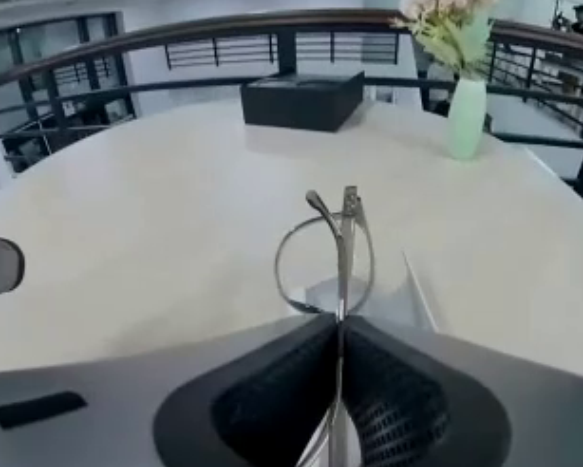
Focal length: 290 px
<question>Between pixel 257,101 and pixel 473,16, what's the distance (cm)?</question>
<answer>Best guess: 40.9 cm.</answer>
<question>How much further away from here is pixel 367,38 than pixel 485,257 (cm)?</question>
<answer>Looks like 416.8 cm.</answer>
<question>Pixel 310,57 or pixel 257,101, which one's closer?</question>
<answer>It looks like pixel 257,101 is nearer.</answer>
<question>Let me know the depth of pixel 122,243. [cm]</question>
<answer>That's 31.5 cm.</answer>
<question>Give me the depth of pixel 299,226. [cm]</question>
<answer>Somewhere near 30.8 cm.</answer>
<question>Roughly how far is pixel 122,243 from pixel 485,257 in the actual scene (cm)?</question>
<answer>approx 38.3 cm</answer>
